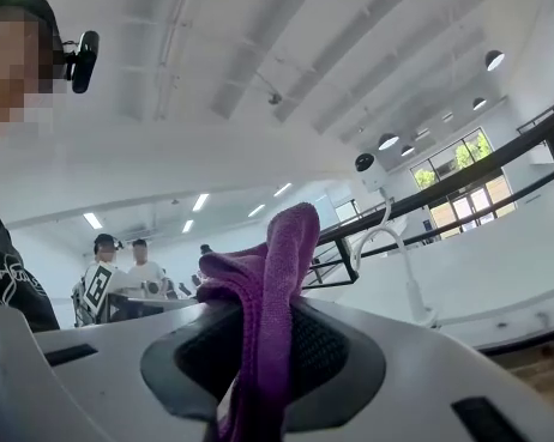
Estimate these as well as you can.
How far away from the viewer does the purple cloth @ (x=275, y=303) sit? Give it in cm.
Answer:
10 cm
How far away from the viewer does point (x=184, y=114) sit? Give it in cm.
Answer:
253 cm
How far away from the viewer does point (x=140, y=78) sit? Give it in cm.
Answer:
155 cm
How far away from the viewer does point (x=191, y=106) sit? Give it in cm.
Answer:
248 cm
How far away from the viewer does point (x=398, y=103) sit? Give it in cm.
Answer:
440 cm
